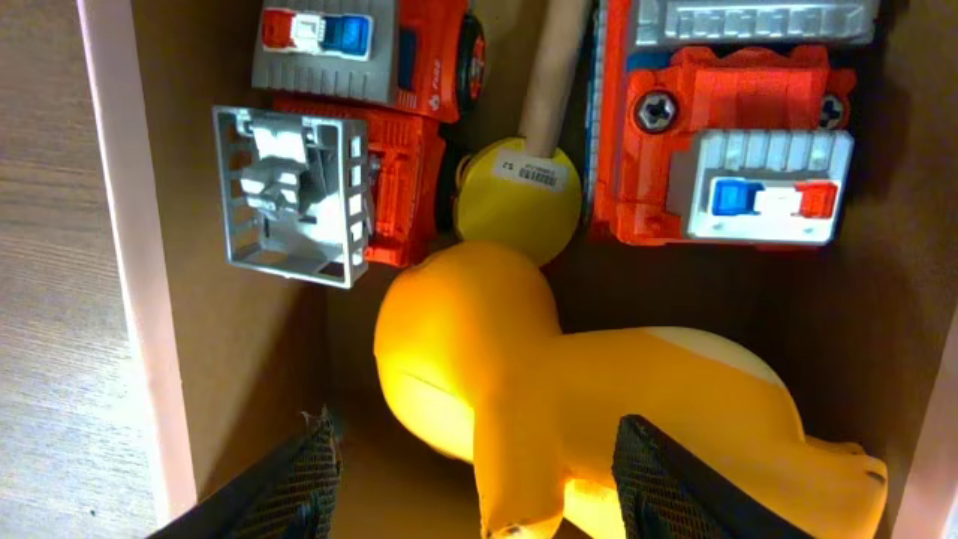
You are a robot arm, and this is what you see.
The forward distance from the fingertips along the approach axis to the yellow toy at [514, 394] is 11 millimeters.
